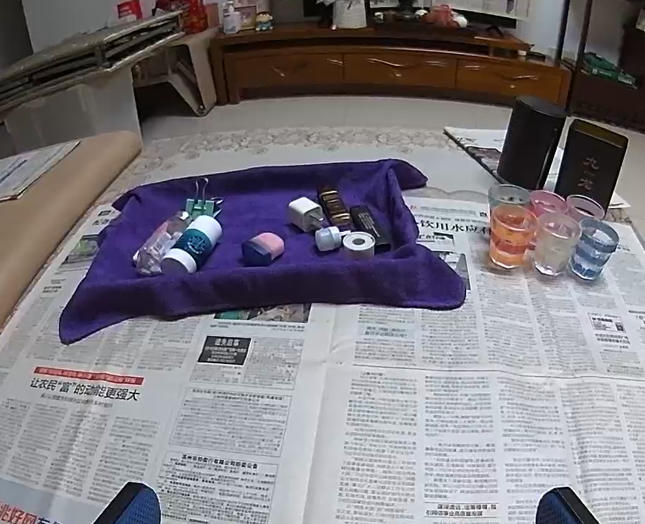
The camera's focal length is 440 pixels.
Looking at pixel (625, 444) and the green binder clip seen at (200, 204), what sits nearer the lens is pixel (625, 444).
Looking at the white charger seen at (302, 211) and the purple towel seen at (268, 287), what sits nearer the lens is the purple towel.
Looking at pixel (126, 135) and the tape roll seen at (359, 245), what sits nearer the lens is the tape roll seen at (359, 245).
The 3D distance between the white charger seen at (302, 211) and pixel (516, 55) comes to 2.132 metres.
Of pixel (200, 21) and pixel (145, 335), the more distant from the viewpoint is pixel (200, 21).
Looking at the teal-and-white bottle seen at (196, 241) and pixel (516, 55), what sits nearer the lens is the teal-and-white bottle seen at (196, 241).
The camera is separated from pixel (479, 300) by 0.393 metres.
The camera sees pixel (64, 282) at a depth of 0.469 metres.
